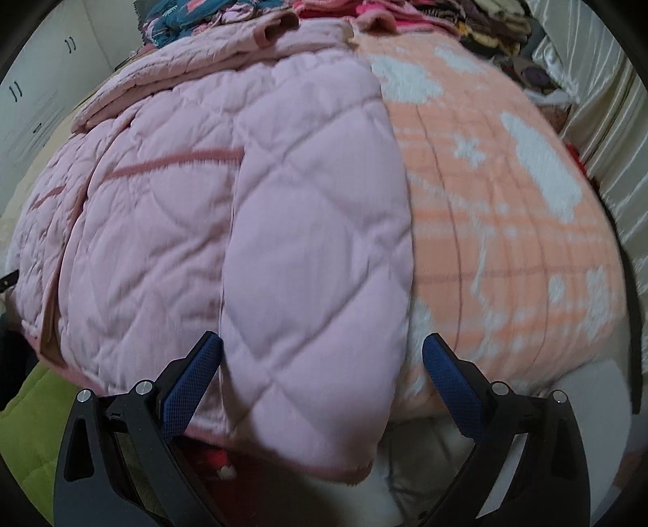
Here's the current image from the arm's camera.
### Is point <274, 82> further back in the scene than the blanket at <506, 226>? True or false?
True.

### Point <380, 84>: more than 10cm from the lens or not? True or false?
True.

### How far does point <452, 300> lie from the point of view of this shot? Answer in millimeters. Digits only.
125

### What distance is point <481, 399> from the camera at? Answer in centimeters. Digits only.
6.0

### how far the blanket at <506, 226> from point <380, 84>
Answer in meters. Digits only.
0.201

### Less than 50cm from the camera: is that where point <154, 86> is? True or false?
True.

